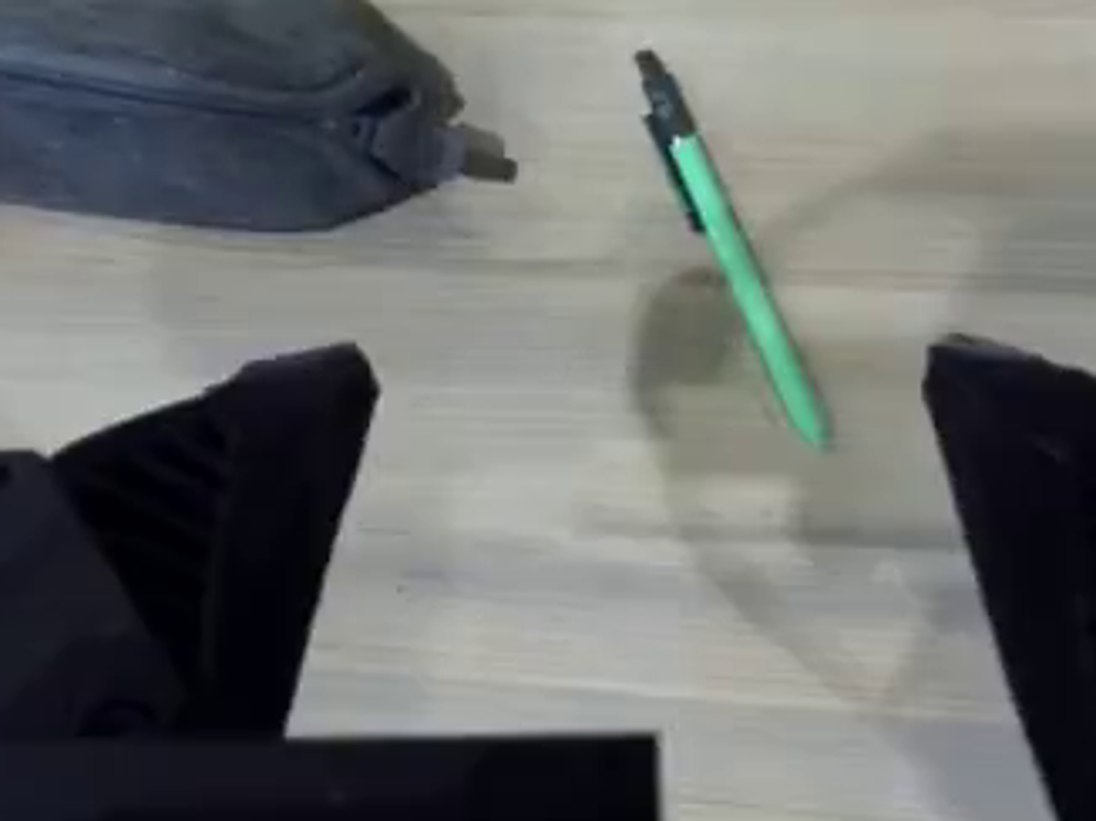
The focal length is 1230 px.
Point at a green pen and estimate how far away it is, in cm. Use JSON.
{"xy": [674, 132], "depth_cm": 41.6}
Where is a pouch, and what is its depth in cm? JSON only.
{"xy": [92, 85], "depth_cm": 36.8}
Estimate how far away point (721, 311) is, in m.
0.42
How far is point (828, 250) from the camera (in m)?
0.42
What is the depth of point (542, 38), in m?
0.43
